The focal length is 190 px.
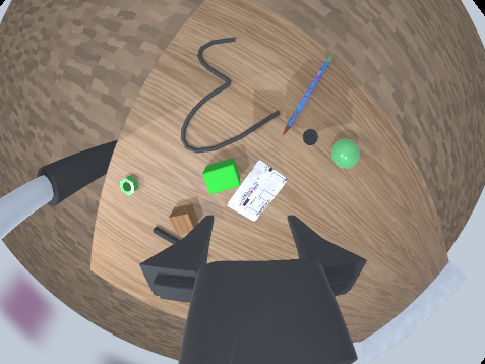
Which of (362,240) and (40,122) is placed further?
(40,122)

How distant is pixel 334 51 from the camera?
91.0 cm

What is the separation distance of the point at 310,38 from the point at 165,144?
26.1cm

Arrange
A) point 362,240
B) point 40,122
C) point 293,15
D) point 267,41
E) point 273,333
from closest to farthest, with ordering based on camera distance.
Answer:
point 273,333 < point 267,41 < point 362,240 < point 293,15 < point 40,122

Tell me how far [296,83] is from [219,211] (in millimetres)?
219

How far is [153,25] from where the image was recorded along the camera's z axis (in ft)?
2.630

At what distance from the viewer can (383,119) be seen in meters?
0.240

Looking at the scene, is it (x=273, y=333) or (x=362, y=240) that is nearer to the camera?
(x=273, y=333)

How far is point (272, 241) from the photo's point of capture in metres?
0.310

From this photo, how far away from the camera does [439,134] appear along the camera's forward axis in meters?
1.099

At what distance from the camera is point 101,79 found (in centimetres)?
89.3

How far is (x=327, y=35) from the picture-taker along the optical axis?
2.847ft

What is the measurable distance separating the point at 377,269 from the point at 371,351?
2.602ft

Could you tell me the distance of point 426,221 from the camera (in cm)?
33.1

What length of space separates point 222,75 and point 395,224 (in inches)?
18.06

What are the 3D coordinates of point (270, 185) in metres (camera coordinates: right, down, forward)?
(0.040, 0.005, 0.272)

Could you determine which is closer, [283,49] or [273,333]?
[273,333]

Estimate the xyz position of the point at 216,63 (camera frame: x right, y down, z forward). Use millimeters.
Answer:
(-34, -157, 211)

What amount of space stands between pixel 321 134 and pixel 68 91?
1.724 metres

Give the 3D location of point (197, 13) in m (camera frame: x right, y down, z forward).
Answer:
(-0.061, -0.237, 0.180)

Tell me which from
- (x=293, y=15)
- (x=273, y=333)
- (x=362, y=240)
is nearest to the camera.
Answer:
(x=273, y=333)

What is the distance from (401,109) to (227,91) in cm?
159.9

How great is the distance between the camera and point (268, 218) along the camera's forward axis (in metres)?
0.293
